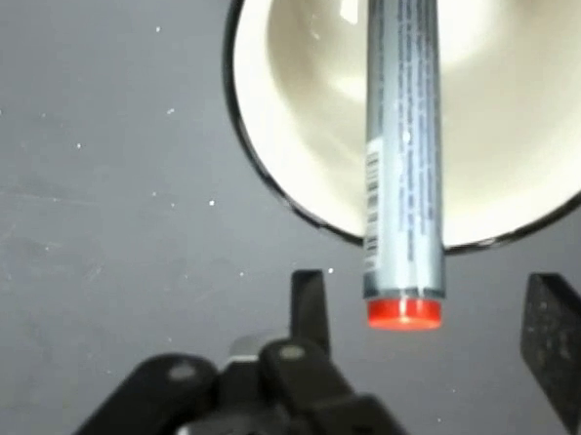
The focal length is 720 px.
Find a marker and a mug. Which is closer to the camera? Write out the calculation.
Marker: pixel (402, 284), depth ≈ 16.5 cm
Mug: pixel (516, 96), depth ≈ 18.7 cm
Comparison: 16.5 < 18.7
Closer to the camera: marker
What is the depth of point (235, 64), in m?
0.155
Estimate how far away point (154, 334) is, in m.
0.320
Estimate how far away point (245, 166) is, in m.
0.271
